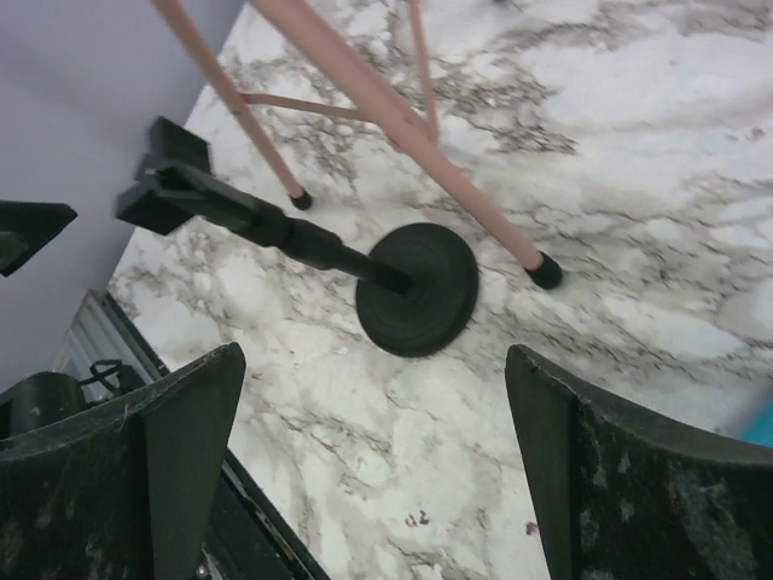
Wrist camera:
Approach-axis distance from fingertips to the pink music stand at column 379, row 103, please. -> about 5.6 inches
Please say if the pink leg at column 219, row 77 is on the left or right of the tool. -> left
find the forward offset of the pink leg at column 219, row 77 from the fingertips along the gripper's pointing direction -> about 8.9 inches
